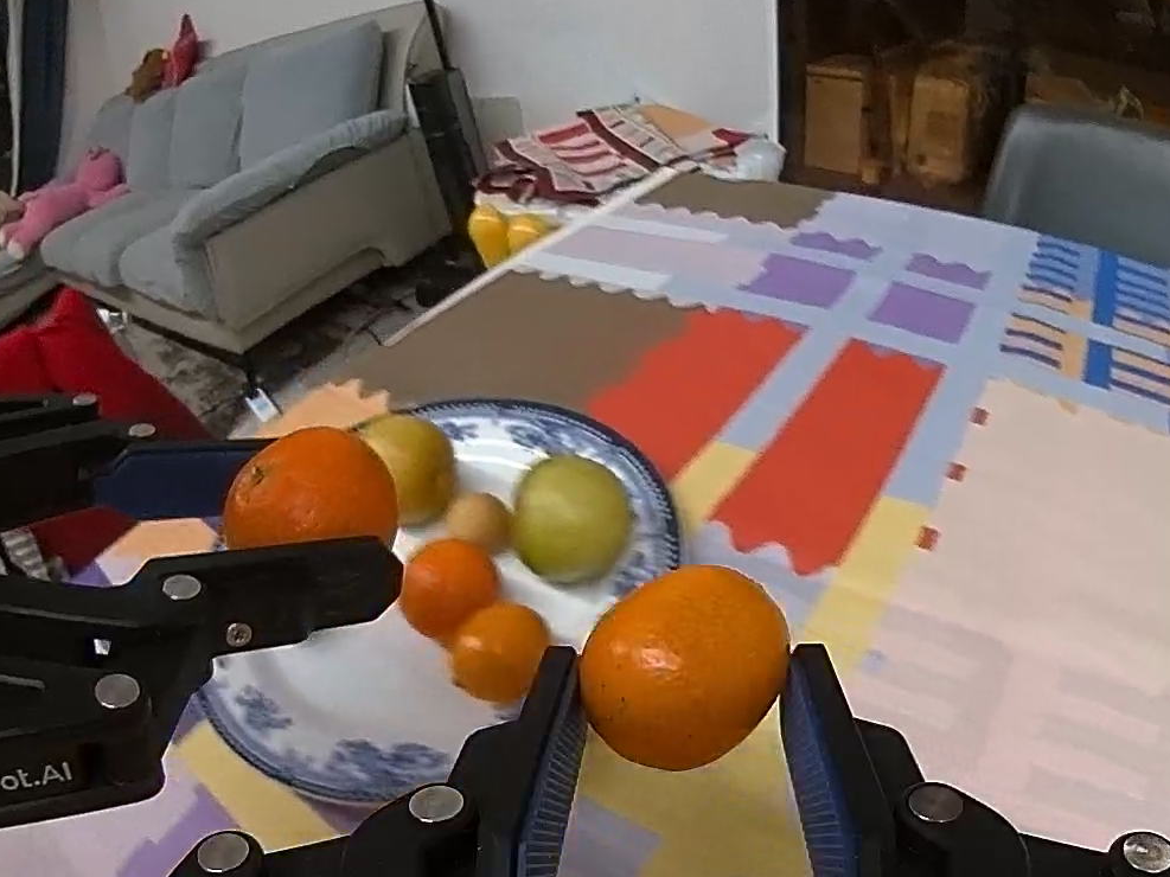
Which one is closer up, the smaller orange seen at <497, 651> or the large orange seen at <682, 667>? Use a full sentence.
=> Of the smaller orange seen at <497, 651> and the large orange seen at <682, 667>, the lower depth value goes to the large orange.
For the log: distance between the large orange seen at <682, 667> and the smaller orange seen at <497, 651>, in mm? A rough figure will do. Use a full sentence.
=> The distance of the large orange seen at <682, 667> from the smaller orange seen at <497, 651> is about 148mm.
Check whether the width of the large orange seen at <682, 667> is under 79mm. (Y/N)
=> Y
